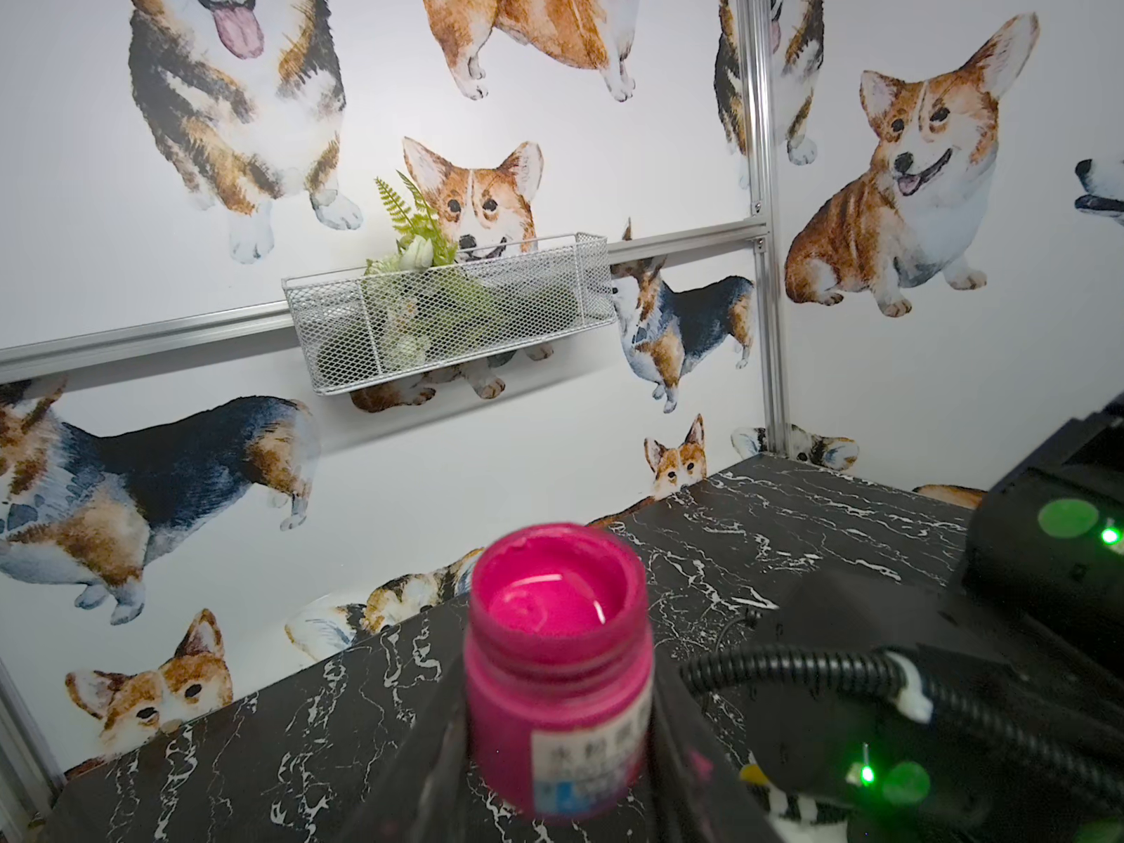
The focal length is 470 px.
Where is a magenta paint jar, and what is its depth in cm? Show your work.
Pixel: (542, 724)
Endpoints: (466, 678), (653, 665)
Size in the image = √((653 - 466)² + (678 - 665)²) = 187 px
True size ≈ 3.0 cm
Depth = focal length · true size / size in the image = 470 · 3.0 / 187 = 7.5 cm
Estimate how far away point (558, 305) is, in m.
0.619
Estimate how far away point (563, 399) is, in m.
0.779
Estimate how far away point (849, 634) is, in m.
0.151
